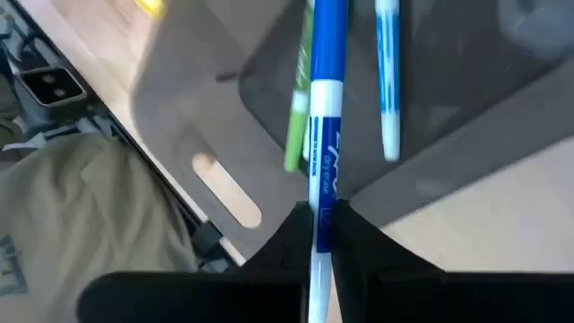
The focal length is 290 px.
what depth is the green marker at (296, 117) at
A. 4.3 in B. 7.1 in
B.

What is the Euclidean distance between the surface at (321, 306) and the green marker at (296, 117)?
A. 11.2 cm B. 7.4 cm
A.

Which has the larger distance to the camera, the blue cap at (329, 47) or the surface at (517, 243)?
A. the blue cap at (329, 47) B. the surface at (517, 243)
B.

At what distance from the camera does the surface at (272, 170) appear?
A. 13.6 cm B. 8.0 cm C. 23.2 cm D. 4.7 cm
C.

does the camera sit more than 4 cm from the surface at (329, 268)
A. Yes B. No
A.

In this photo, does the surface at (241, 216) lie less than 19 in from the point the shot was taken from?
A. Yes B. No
A.

